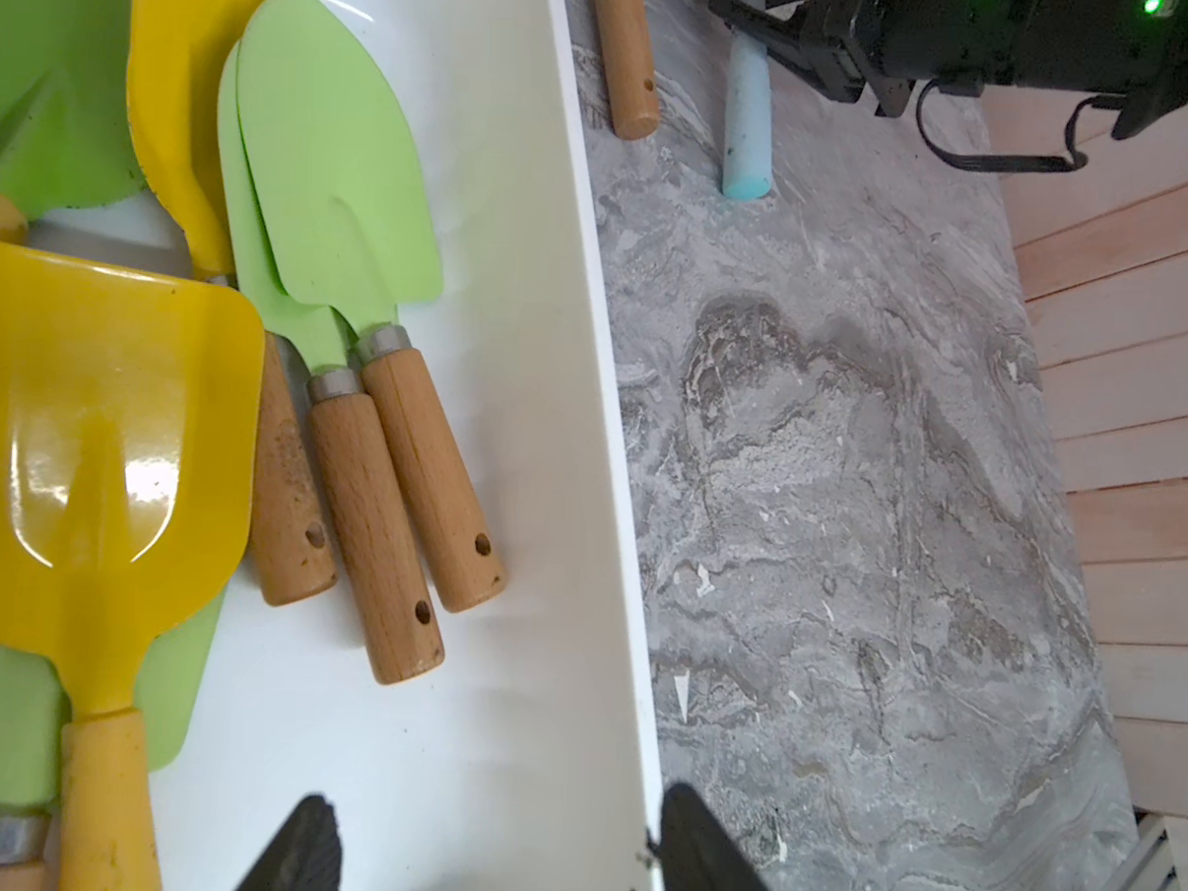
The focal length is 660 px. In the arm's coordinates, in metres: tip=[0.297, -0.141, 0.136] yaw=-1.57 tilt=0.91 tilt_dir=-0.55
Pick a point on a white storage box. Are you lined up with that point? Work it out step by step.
White storage box: pixel (603, 411)
Spot straight below the gripper: (271, 729)
Gap right in the picture ≈ 0.066 m
Gap up in the picture ≈ 0.081 m
Picture right, in the arm's axes = (cos(yaw), sin(yaw)) = (cos(-1.57), sin(-1.57)) = (0.001, -1.000)
Picture up, in the arm's axes = (-sin(yaw), cos(yaw)) = (1.000, 0.001)
Move = gap right × picture right + gap up × picture up = 0.066 × (0.001, -1.000) + 0.081 × (1.000, 0.001) = (0.081, -0.066) m
New position = tip + move = (0.297, -0.141) + (0.081, -0.066) = (0.378, -0.207) m
Length of the move = √(0.081² + (-0.066)²) = 0.104 m
Lined up (within 0.02 m)? 0.104 ≥ 0.02, so no
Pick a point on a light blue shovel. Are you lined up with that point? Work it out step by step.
Light blue shovel: pixel (746, 113)
Spot straight below the gripper: (271, 729)
Gap right in the picture ≈ 0.219 m
Gap up in the picture ≈ 0.276 m
Picture right, in the arm's axes = (cos(yaw), sin(yaw)) = (cos(-1.57), sin(-1.57)) = (0.001, -1.000)
Picture up, in the arm's axes = (-sin(yaw), cos(yaw)) = (1.000, 0.001)
Move = gap right × picture right + gap up × picture up = 0.219 × (0.001, -1.000) + 0.276 × (1.000, 0.001) = (0.276, -0.219) m
New position = tip + move = (0.297, -0.141) + (0.276, -0.219) = (0.573, -0.360) m
Length of the move = √(0.276² + (-0.219)²) = 0.352 m
Lined up (within 0.02 m)? 0.352 ≥ 0.02, so no
